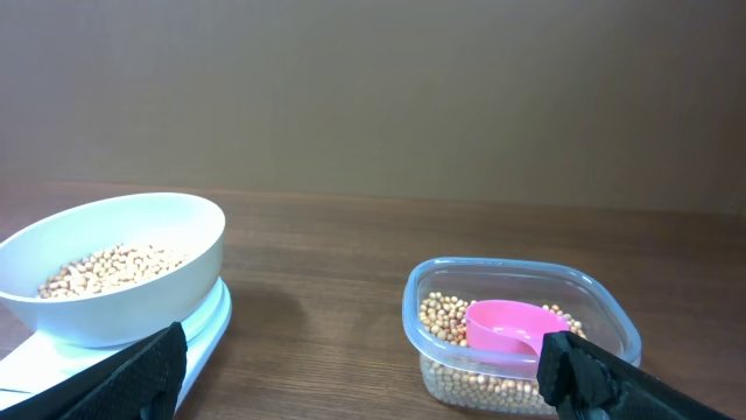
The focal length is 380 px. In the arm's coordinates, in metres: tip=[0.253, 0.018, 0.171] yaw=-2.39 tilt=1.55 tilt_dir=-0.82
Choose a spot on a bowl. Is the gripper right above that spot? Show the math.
Bowl: pixel (117, 267)
Where the gripper would land: below the picture
Error right in the picture ≈ -0.231 m
Error up in the picture ≈ 0.214 m
Picture right, in the arm's axes = (cos(yaw), sin(yaw)) = (cos(-2.39), sin(-2.39)) = (-0.731, -0.683)
Picture up, in the arm's axes = (-sin(yaw), cos(yaw)) = (0.683, -0.731)
Move = error right × picture right + error up × picture up = -0.231 × (-0.731, -0.683) + 0.214 × (0.683, -0.731) = (0.315, 0.001) m
Goal = tip + move = (0.253, 0.018) + (0.315, 0.001) = (0.568, 0.019) m
Length of the move = √(0.315² + 0.001²) = 0.315 m
Lined up (within 0.02 m)? 0.315 ≥ 0.02, so no
